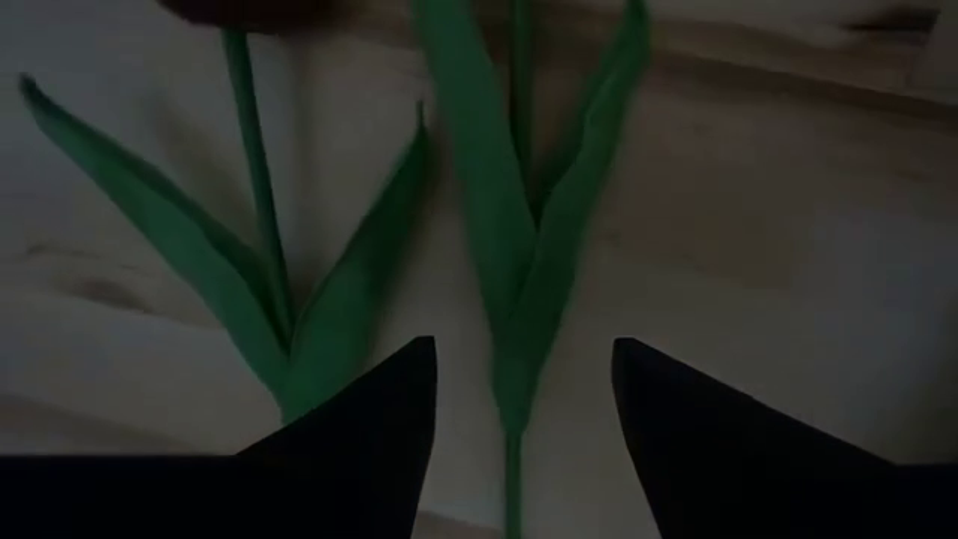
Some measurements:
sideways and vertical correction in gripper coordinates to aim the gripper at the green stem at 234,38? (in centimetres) Left by 6.4 cm and up by 6.6 cm
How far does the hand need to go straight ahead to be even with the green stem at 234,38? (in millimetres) 18 mm
